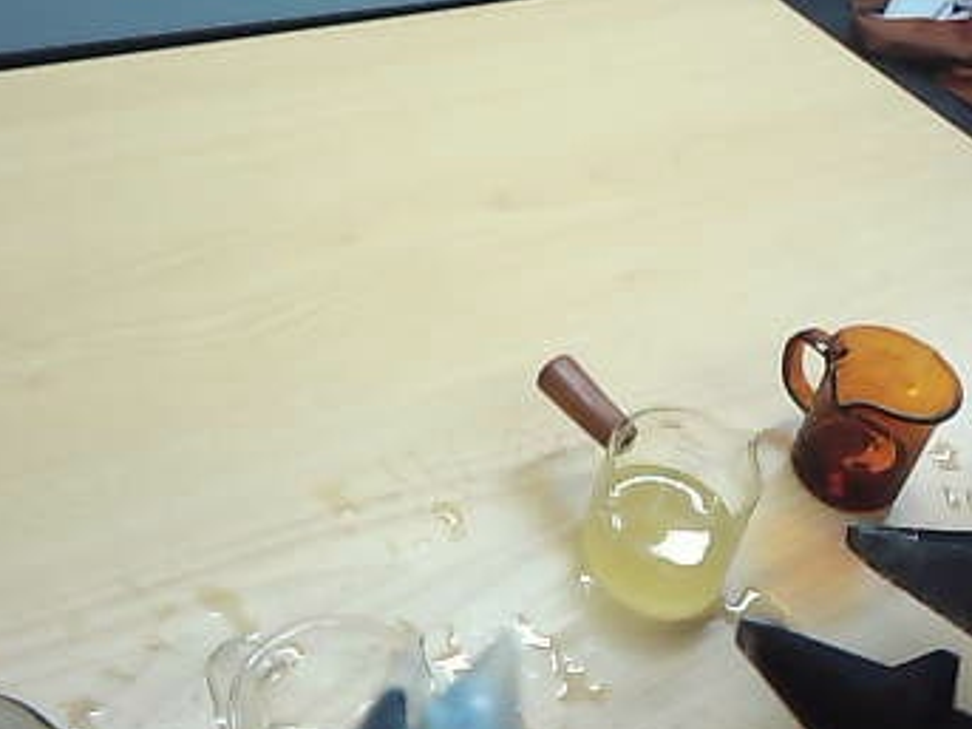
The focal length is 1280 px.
width of the cup near <891, 387> in scene (m) ... 0.064
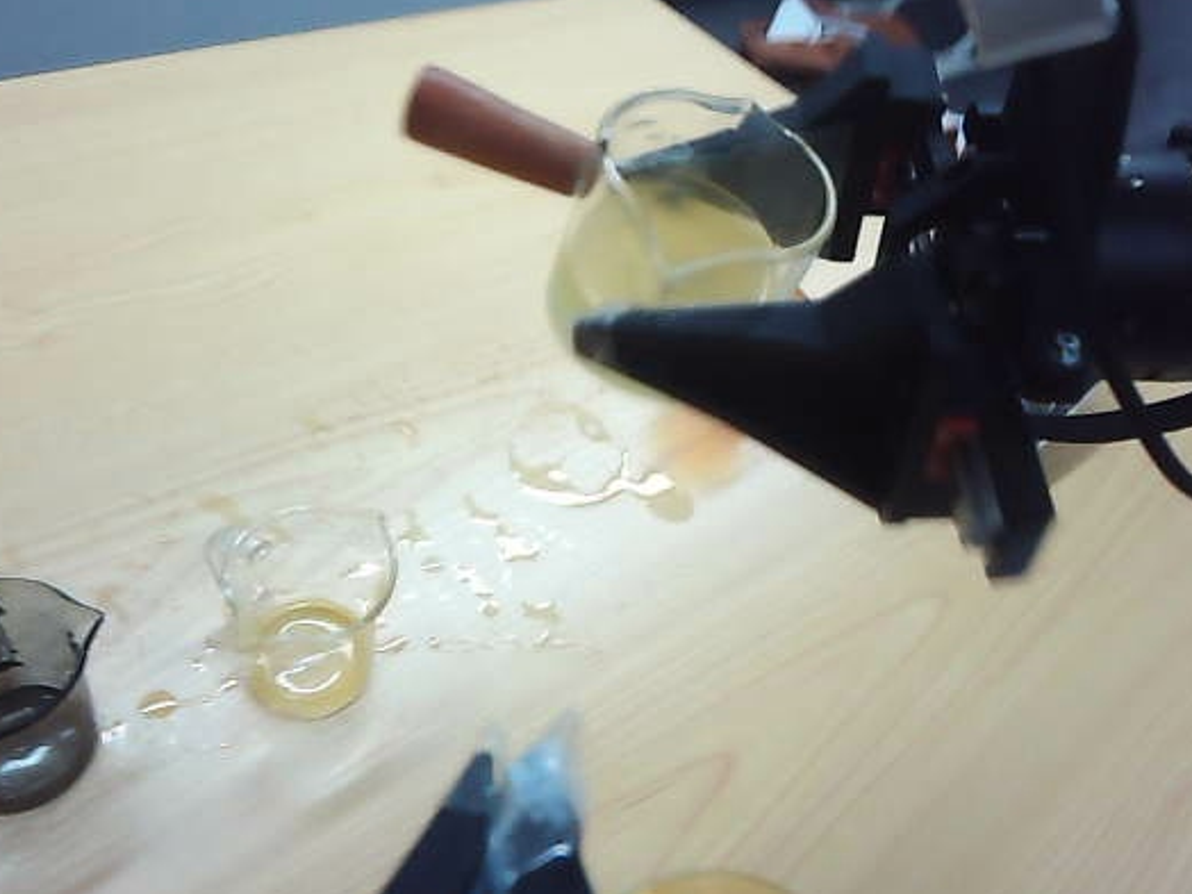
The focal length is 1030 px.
width of the reddish-brown handle in scene (m) ... 0.016
